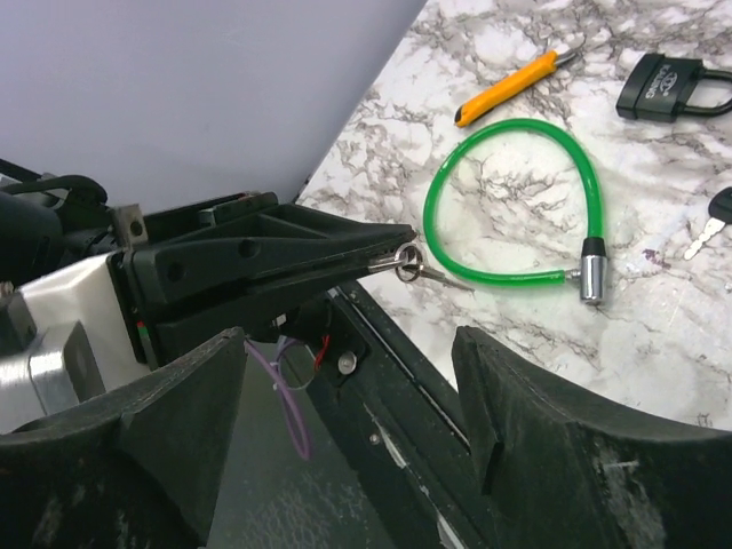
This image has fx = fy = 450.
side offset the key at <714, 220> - 27.9 cm right.
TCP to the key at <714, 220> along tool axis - 17.8 cm.
